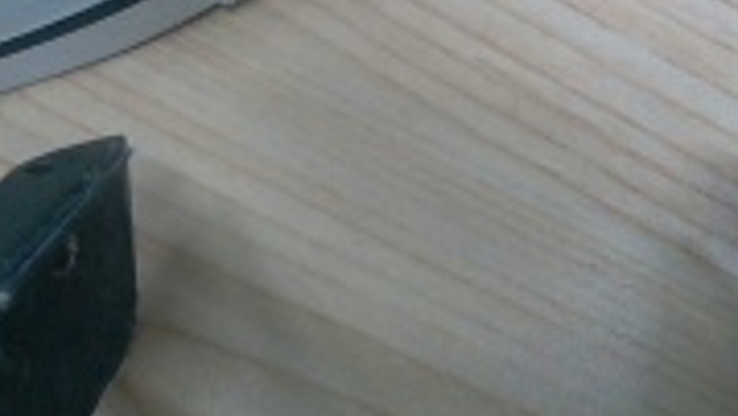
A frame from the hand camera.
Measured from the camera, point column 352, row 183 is 11.3 cm away.
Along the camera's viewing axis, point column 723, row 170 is 11.4 cm out.
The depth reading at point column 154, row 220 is 11.1 cm.
